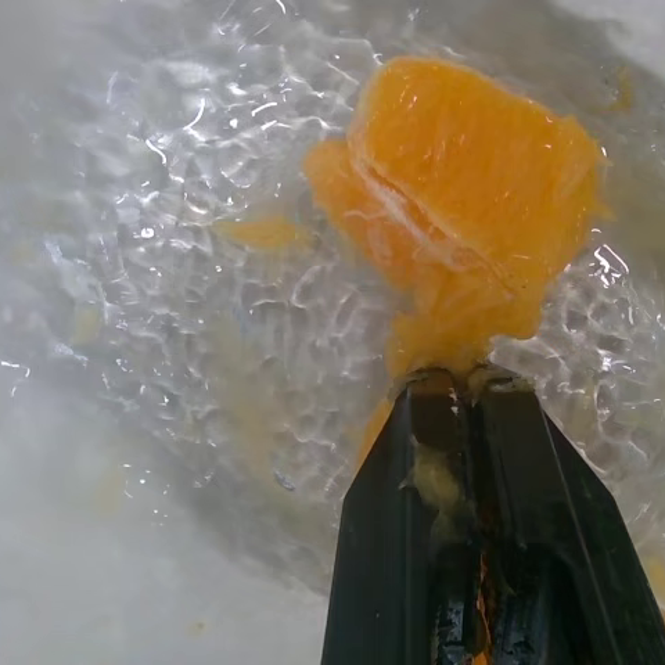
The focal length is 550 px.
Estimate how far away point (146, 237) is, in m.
0.114
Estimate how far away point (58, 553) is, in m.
0.139
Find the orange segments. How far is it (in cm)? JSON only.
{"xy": [462, 182], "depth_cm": 8.0}
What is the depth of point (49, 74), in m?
0.108
